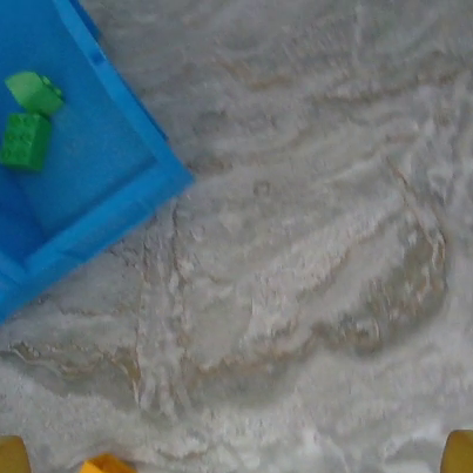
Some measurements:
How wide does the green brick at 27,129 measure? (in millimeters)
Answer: 37 mm
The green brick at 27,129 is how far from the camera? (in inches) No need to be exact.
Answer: 16 in
